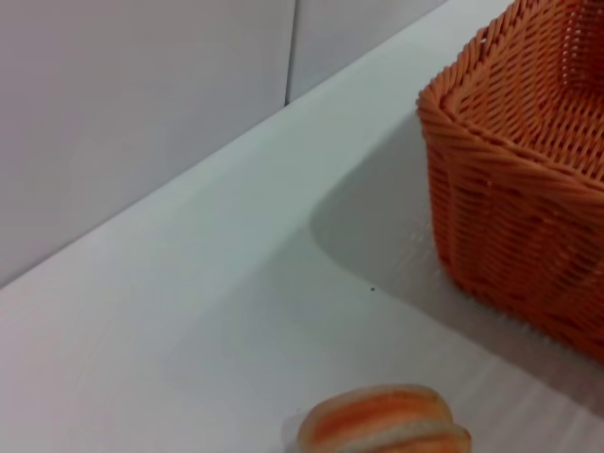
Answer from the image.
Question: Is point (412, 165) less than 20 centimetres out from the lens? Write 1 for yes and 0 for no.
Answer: 0

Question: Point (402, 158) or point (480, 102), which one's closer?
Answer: That's point (480, 102).

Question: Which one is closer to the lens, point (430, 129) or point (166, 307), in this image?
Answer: That's point (430, 129).

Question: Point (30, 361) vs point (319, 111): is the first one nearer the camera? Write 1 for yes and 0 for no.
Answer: 1

